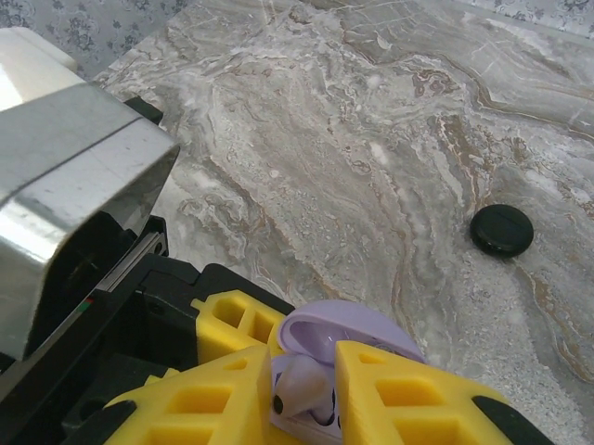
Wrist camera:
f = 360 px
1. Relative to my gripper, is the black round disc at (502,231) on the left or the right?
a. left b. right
b.
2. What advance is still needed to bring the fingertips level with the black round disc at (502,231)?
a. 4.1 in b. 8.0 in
b.
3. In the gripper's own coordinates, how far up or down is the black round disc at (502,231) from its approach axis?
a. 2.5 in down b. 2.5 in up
a.
